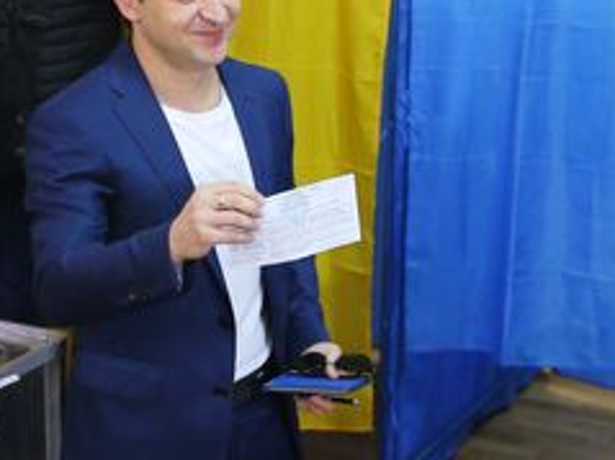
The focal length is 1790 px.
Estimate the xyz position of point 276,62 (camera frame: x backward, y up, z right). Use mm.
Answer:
(-3907, 362, -66)

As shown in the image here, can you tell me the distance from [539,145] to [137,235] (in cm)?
147

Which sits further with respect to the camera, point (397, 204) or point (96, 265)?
point (397, 204)

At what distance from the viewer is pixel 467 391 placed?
4.47 metres

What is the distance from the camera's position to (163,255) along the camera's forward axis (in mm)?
2307

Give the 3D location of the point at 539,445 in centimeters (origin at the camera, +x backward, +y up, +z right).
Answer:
(-453, -55, 59)

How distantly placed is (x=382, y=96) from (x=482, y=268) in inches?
16.6

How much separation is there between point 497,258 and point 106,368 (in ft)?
4.81

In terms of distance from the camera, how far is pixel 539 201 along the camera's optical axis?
3636 mm

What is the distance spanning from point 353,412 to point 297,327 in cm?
150

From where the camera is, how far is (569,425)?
4.65m

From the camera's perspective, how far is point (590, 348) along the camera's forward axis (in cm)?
366

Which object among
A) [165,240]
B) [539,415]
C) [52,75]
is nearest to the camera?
[165,240]

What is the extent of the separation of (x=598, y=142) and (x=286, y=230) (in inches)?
53.8

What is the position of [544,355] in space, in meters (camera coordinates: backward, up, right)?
(-3.71, -0.26, 0.49)

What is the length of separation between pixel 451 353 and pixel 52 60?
124 cm

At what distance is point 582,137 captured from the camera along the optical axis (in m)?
3.57

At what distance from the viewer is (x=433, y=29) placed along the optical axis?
366cm

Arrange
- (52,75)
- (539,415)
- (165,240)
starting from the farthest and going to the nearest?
1. (539,415)
2. (52,75)
3. (165,240)

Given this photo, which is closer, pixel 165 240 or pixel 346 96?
pixel 165 240

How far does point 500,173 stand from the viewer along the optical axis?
12.2 feet

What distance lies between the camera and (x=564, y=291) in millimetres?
3664

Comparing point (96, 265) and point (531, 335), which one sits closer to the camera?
point (96, 265)
